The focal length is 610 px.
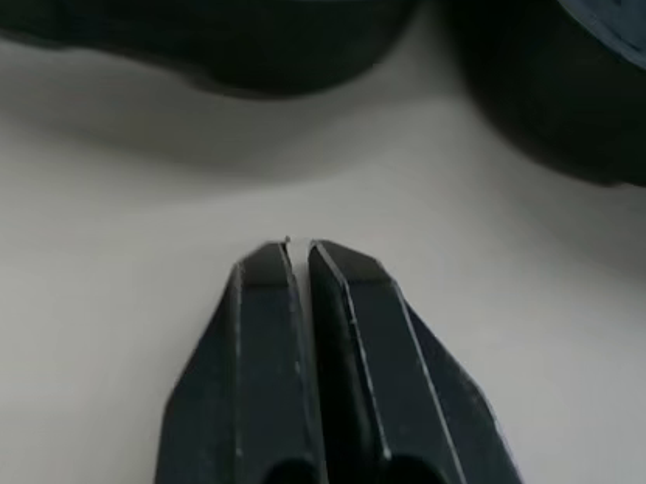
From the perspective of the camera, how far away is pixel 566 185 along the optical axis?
11.8 centimetres

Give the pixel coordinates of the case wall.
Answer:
[244, 38]

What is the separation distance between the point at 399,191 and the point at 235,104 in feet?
0.114

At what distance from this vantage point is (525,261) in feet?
0.363

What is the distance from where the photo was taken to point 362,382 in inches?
2.53

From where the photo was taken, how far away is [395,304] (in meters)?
0.073

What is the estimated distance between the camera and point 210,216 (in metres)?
0.105

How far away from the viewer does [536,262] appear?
11.1 centimetres

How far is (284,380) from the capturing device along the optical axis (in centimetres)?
6.2

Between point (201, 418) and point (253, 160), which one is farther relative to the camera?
point (253, 160)

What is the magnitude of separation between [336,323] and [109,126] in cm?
6.1

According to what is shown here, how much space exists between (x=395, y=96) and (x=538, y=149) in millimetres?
29

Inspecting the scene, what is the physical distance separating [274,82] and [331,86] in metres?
0.012

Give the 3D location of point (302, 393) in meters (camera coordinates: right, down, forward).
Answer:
(-0.002, 0.015, 0.061)

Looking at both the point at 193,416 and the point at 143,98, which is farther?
the point at 143,98

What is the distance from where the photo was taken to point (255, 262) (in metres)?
0.079

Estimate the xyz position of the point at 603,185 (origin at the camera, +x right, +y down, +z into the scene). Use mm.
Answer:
(53, -11, 120)
